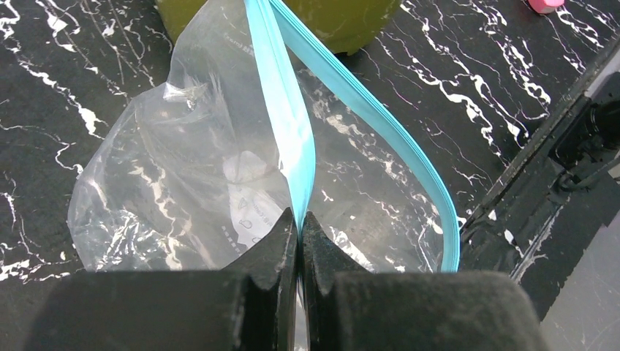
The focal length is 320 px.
Input: How far is the surface at (455, 199) from me, looking through this camera? I need it in millimeters.
Output: about 362mm
Input: Which has the lower depth value, the surface at (317, 246) or the surface at (353, 19)?
Output: the surface at (317, 246)
Input: the depth at the surface at (322, 186)? I need it in millimeters.
Output: about 331mm
